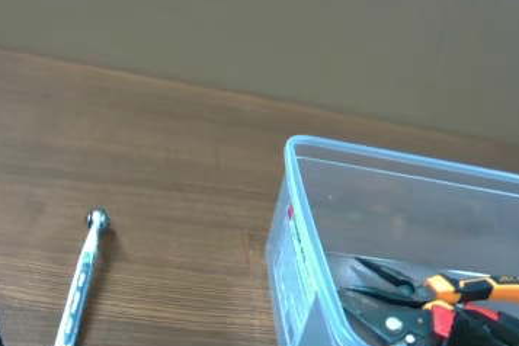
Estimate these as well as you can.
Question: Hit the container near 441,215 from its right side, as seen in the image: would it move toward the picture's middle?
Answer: Yes

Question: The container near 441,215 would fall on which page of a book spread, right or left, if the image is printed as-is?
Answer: Right

